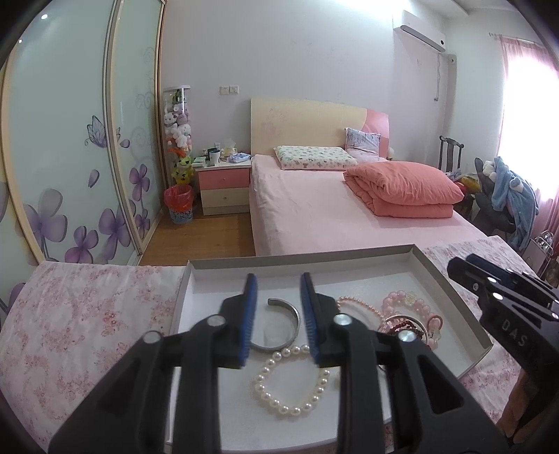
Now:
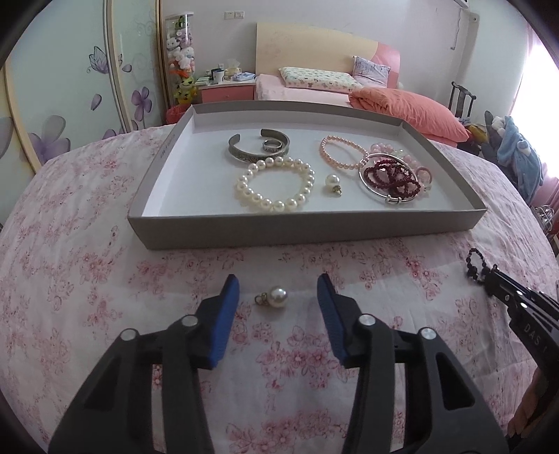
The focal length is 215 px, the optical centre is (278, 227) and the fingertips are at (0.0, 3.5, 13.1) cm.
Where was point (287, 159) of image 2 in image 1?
[303, 348]
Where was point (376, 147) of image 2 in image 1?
[388, 301]
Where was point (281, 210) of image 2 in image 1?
[297, 414]
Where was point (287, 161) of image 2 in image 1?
[303, 350]
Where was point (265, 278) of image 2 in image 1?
out of view
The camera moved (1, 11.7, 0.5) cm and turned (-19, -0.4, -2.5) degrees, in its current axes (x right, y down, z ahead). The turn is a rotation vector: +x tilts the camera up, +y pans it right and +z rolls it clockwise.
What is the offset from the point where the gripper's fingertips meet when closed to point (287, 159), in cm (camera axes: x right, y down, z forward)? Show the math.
Match in image 1: (303, 348)
Lens distortion: too large to triangulate
Depth by eye ≈ 20.2 cm
Right of the camera ≈ 0.9 cm
Down from the camera ≈ -6.6 cm
Offset = (right, down, depth) - fingertips = (0.9, -6.6, 20.2) - (0.0, 3.5, 13.1) = (0.9, -10.1, 7.1) cm
Between the fingers? no
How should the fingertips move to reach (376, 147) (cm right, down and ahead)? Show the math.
Match in image 1: (388, 301)
Lens distortion: too large to triangulate
Depth by eye ≈ 23.5 cm
Right of the camera ≈ 12.2 cm
Down from the camera ≈ -10.1 cm
Offset = (right, down, depth) - fingertips = (12.2, -10.1, 23.5) - (0.0, 3.5, 13.1) = (12.2, -13.6, 10.4) cm
Between the fingers? no
